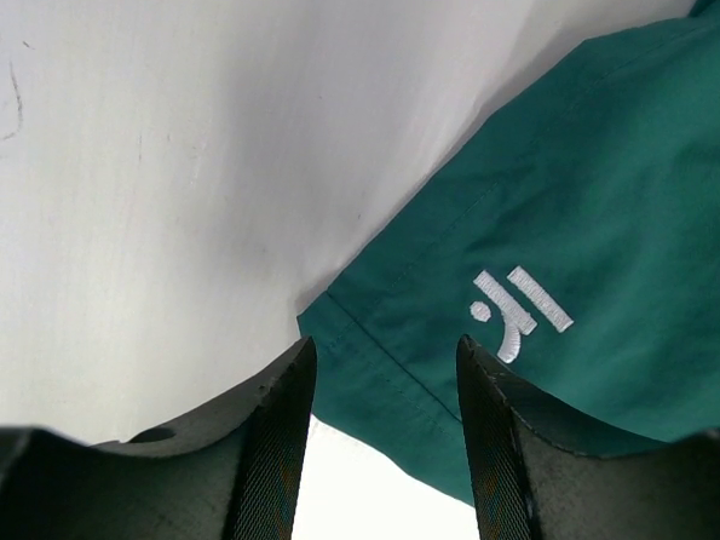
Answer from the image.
The distance from the fingertips to the white logo is 5.6 cm.
To reach the plain dark teal-green fabric shorts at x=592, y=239, the hand has to go right.
Counting only the direction the gripper points, the plain dark teal-green fabric shorts is ahead of the jaw tips by 3.1 cm.
